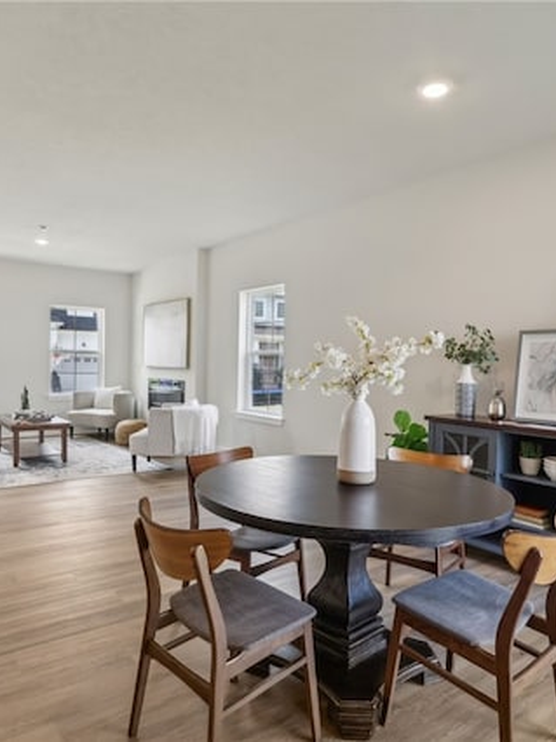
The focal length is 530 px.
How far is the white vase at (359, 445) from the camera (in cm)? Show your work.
Opposite edges: (359, 394), (359, 485)
Actual size ≈ 35.9 cm
Size in the image = 485 − 394 = 91 px
Depth = focal length × actual size / size in the image = 530 × 35.9 / 91 = 209.1 cm
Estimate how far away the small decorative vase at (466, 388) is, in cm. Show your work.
Opposite edges: (468, 364), (464, 418)
Actual size ≈ 36.1 cm
Size in the image = √((468 − 464)² + (418 − 364)²) = 54 px
Depth = focal length × actual size / size in the image = 530 × 36.1 / 54 = 354.3 cm
